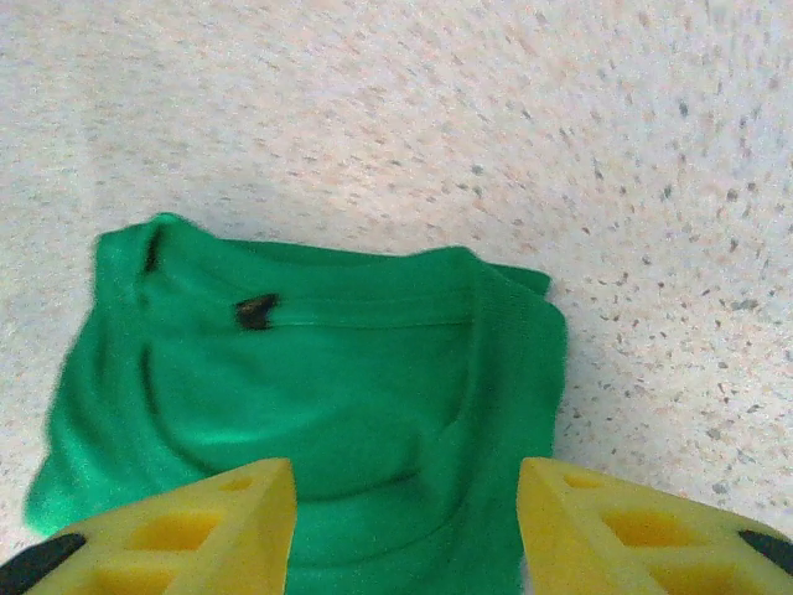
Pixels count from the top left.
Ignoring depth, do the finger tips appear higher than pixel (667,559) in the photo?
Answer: Yes.
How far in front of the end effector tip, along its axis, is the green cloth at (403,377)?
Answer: Roughly 5.6 cm ahead of the tips.
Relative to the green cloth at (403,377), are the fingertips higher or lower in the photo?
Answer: In the photo, the fingertips appear lower than the green cloth at (403,377).
